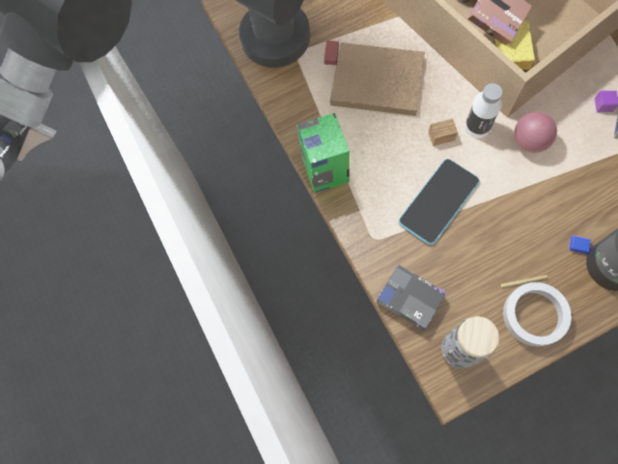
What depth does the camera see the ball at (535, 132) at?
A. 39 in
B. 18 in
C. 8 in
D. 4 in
A
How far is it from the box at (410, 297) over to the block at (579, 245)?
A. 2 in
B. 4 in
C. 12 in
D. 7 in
C
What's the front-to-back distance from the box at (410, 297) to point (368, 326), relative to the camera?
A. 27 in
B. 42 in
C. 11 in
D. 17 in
A
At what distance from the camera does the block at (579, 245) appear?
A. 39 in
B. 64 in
A
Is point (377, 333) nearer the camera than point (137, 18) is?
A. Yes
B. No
A
